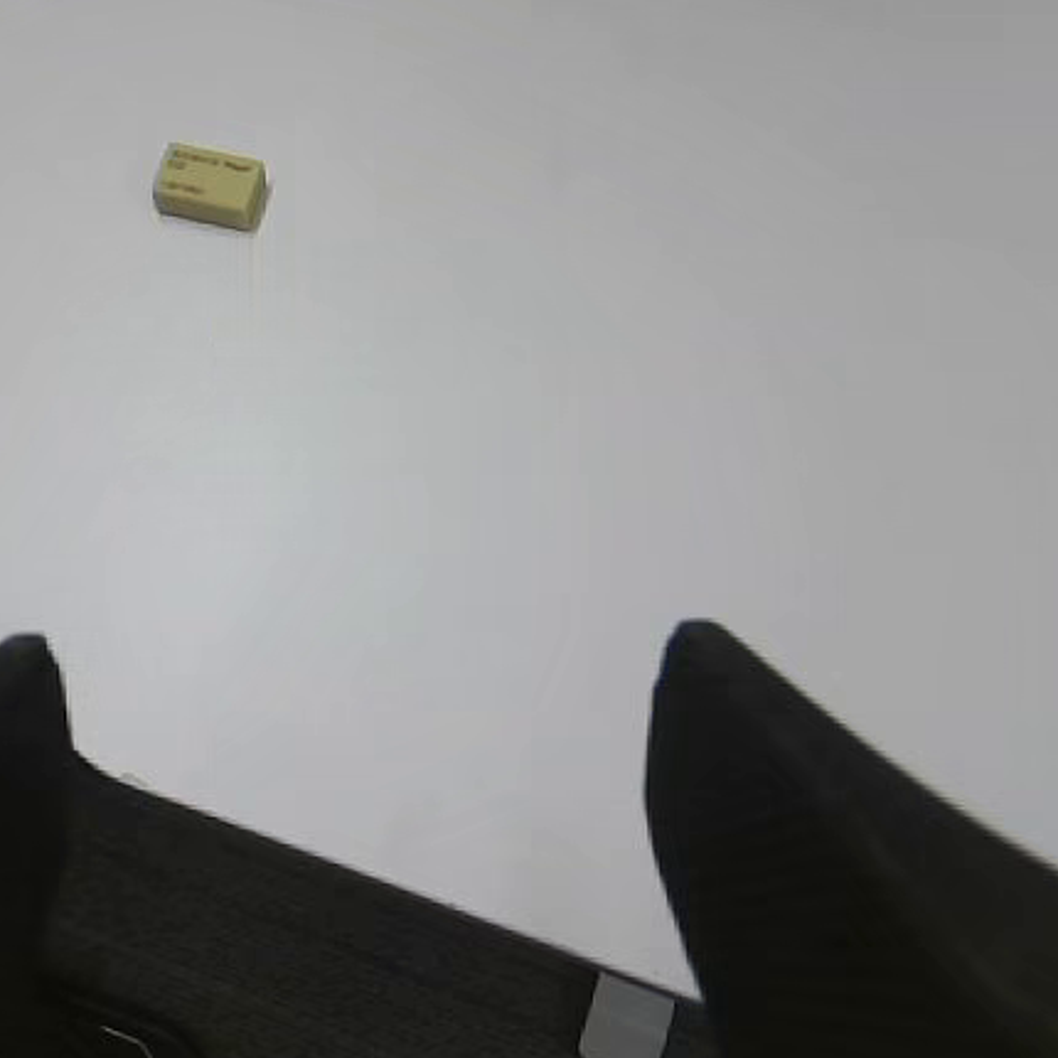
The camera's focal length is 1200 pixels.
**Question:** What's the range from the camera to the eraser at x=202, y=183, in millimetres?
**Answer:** Approximately 381 mm.

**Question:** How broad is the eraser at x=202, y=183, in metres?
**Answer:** Approximately 0.023 m.

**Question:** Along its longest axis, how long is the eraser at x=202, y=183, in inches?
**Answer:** Approximately 1.3 in.

